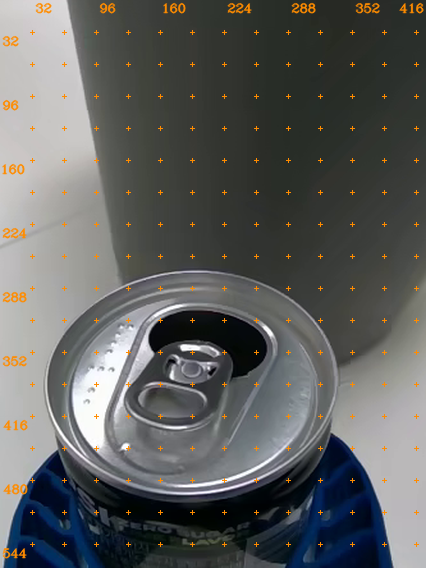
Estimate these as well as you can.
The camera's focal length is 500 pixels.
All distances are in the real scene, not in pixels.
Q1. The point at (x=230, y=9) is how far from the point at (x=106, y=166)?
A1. 8.3 cm.

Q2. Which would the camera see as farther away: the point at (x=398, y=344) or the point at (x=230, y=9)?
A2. The point at (x=398, y=344).

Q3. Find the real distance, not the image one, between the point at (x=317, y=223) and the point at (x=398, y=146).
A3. 3.3 cm.

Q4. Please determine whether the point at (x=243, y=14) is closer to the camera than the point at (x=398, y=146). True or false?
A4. True.

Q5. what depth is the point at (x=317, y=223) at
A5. 16.0 cm.

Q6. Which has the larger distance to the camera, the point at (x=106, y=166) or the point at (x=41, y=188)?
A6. The point at (x=41, y=188).

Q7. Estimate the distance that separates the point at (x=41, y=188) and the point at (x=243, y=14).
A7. 23.0 cm.

